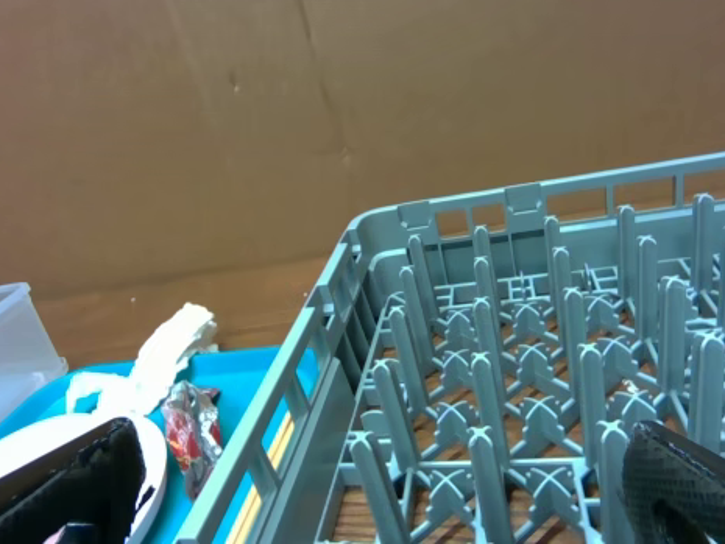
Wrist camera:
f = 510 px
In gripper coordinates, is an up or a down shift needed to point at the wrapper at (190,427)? down
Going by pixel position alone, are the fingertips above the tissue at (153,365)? no
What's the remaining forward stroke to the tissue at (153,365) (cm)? 30.0 cm
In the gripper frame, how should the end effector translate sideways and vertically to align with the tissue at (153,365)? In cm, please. left 20.6 cm, down 20.2 cm
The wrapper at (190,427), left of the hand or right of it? left
